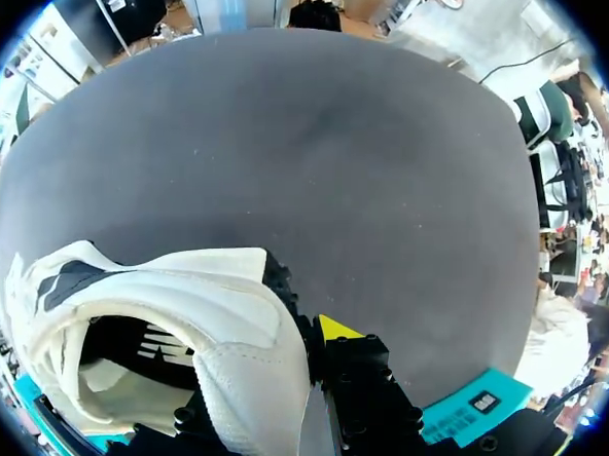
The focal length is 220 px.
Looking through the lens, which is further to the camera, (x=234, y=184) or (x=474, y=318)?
(x=474, y=318)

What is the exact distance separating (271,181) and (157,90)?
0.220 m

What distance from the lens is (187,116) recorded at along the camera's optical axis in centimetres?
21.0

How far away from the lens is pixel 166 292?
0.070m

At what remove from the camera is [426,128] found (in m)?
0.257

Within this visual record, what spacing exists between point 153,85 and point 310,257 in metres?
0.321

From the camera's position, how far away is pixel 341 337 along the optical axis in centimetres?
9.3

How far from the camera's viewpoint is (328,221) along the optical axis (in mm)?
226

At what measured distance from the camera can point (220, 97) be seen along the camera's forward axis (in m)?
0.217

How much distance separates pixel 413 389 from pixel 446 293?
15.8 cm

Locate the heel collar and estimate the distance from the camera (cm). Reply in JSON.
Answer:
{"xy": [229, 290], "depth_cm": 8.2}

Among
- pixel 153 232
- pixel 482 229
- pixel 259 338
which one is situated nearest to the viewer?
pixel 259 338

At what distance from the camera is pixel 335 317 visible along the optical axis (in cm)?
22.0

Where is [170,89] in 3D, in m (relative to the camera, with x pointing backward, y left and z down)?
(-0.207, 0.179, -0.188)

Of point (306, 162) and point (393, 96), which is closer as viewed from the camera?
point (306, 162)

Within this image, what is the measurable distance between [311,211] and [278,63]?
0.690 ft

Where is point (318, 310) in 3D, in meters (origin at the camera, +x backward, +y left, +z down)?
(-0.218, -0.015, 0.087)

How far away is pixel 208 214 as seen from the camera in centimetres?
20.8
